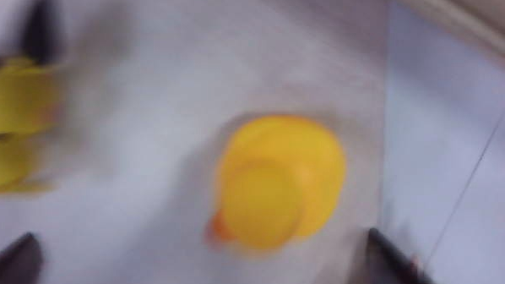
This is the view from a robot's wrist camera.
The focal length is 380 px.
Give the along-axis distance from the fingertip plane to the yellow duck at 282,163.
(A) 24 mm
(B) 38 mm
B
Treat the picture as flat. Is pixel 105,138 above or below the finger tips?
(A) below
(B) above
B
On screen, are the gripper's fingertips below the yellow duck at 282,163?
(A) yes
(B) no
A
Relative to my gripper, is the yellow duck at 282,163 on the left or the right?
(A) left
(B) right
B
